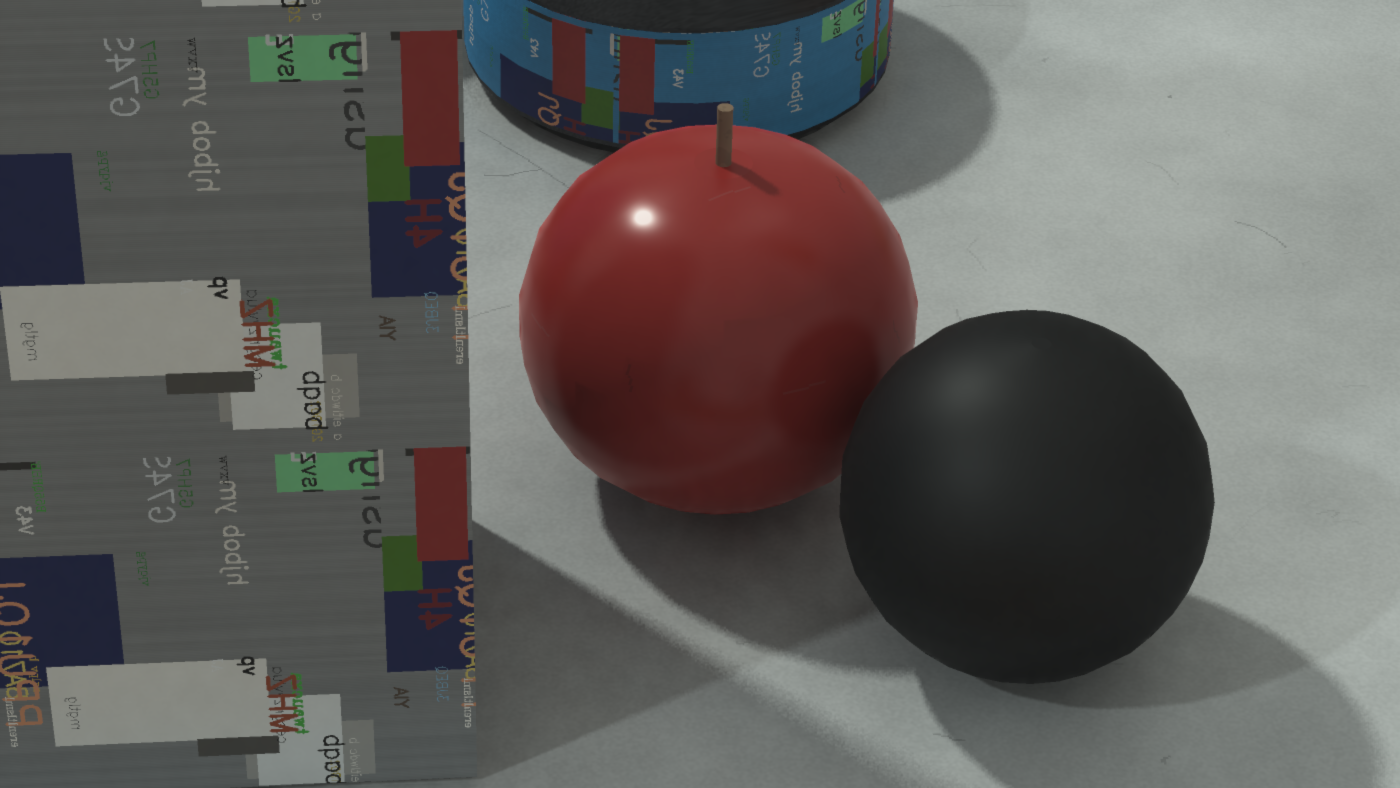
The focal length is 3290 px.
<question>How much distance separates the camera from the spot at (170, 600)? Use cm.</question>
<answer>46.2 centimeters</answer>
<question>The ball at pixel (1026, 496) is how far from the spot at (187, 15)? Use cm.</question>
<answer>14.2 centimeters</answer>
<question>what is distance of the spot at (187, 15) to the camera
Use cm.</question>
<answer>40.8 centimeters</answer>
